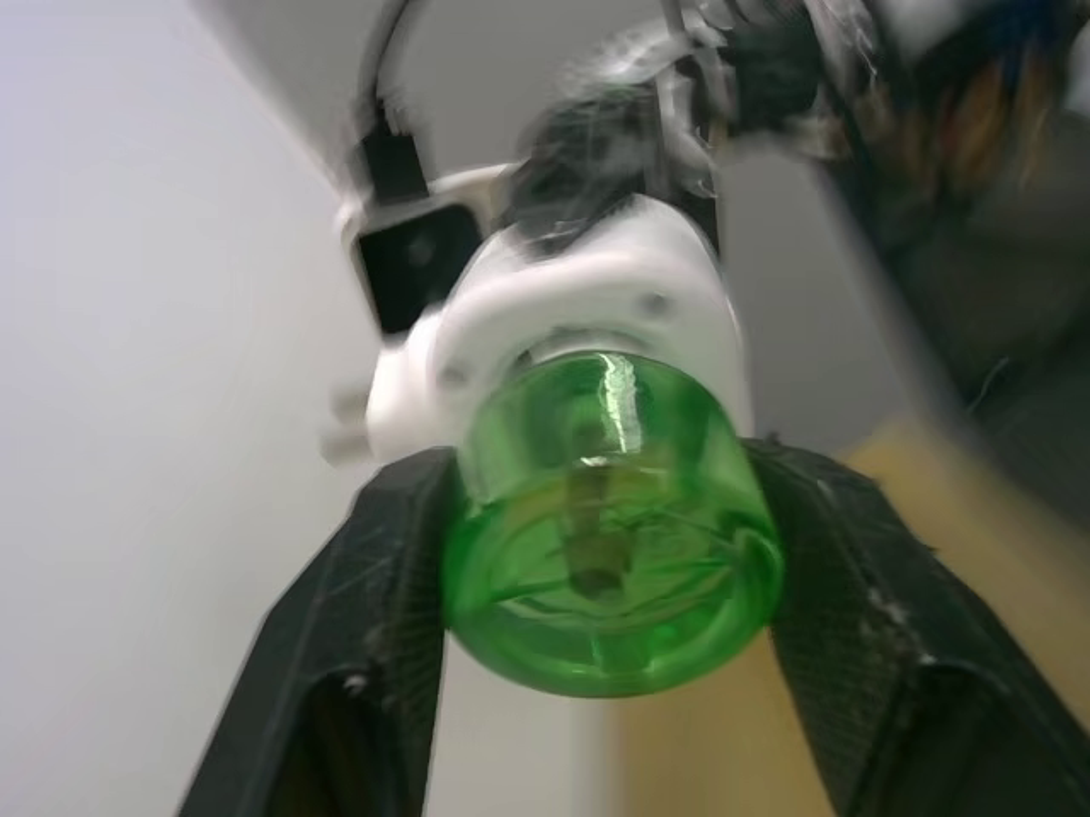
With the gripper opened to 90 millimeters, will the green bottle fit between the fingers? yep
